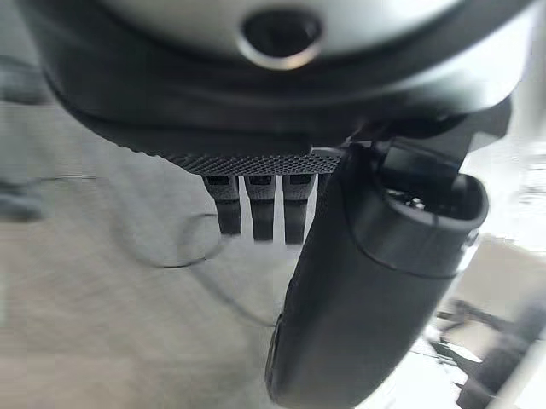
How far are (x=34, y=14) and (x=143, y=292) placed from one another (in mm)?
735

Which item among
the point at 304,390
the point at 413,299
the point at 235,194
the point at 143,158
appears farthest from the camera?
the point at 143,158

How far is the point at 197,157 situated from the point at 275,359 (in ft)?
0.28

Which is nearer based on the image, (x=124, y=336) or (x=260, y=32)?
(x=260, y=32)

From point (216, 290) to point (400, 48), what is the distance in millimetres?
828

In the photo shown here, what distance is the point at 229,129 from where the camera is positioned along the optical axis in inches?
2.41

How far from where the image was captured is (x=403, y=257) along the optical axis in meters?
0.07

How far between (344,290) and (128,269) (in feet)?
2.25

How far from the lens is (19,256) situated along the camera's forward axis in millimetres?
502

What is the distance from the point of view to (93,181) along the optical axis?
0.55 meters

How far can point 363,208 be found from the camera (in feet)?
0.22

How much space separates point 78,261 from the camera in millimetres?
565

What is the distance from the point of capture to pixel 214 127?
61 mm

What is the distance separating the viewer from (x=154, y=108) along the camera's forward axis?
0.06 metres

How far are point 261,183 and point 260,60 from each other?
0.277 feet

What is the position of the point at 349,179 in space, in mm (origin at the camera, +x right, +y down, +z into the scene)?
(17, -10, 69)

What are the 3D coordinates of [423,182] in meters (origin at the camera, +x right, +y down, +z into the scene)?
(0.034, -0.008, 0.064)

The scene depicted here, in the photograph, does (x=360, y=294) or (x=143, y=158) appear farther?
(x=143, y=158)

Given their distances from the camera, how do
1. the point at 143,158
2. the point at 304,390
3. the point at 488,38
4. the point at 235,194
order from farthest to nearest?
the point at 143,158
the point at 235,194
the point at 304,390
the point at 488,38

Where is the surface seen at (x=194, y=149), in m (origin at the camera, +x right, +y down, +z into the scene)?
(-0.024, -0.017, 0.068)

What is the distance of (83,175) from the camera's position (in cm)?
53.2

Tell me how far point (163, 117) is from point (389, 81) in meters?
0.05

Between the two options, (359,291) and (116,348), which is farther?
(116,348)
